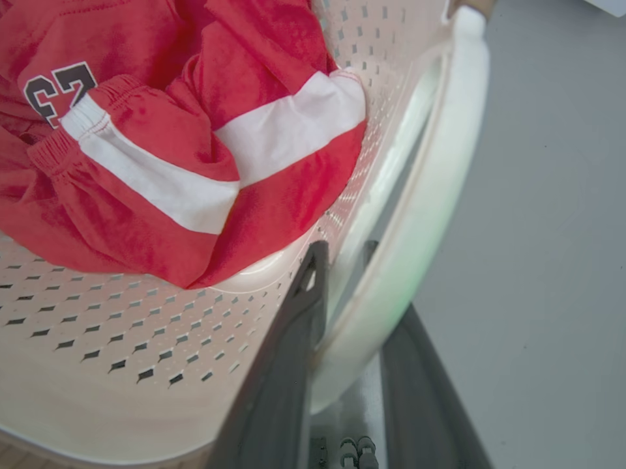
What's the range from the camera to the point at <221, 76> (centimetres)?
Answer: The point at <221, 76> sits about 20.4 centimetres away.
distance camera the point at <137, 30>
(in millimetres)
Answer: Somewhere near 200 millimetres.
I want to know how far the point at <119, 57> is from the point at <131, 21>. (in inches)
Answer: About 0.9 inches, straight-line.
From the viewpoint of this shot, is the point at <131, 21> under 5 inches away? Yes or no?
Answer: No.
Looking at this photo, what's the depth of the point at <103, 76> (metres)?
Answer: Looks like 0.198 metres.
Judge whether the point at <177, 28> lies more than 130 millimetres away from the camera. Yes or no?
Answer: Yes.
